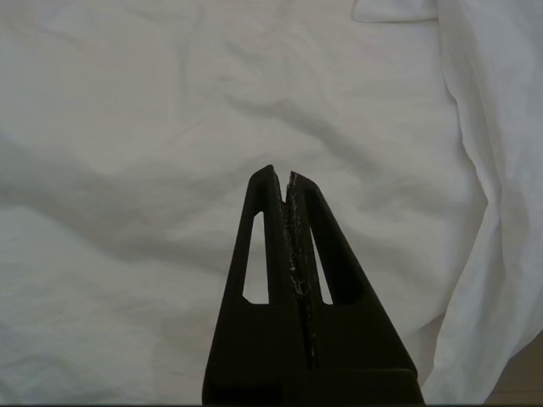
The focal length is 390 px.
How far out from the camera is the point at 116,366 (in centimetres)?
27.8

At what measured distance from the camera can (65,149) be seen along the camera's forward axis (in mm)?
325

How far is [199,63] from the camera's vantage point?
33.0cm

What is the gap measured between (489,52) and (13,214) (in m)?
0.407

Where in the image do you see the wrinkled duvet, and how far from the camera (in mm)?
[79, 165], 326 mm

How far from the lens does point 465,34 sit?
1.039ft

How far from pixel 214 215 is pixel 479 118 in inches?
8.73

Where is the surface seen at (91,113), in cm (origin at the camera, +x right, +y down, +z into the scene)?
(-15.6, -7.8, 33.2)

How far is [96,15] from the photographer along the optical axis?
0.360 meters

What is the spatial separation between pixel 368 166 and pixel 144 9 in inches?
9.84

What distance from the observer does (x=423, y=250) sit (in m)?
0.313

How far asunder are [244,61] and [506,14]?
0.211m

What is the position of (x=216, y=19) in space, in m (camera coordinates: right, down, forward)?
(-0.050, -0.167, 0.352)

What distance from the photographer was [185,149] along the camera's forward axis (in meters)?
0.326

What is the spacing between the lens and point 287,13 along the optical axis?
35.3 centimetres
